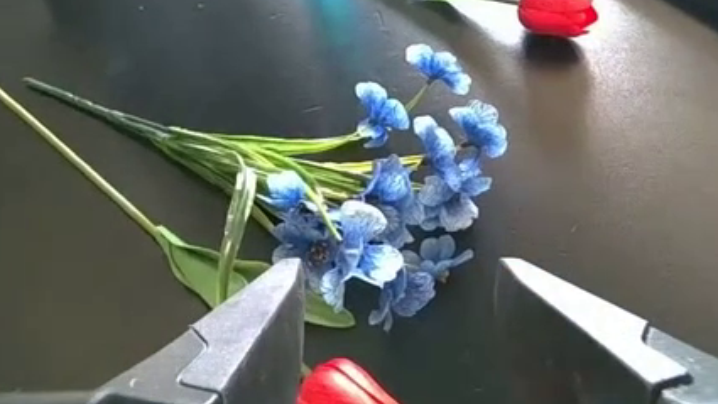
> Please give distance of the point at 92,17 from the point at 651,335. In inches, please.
16.5
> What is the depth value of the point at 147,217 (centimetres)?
27.6
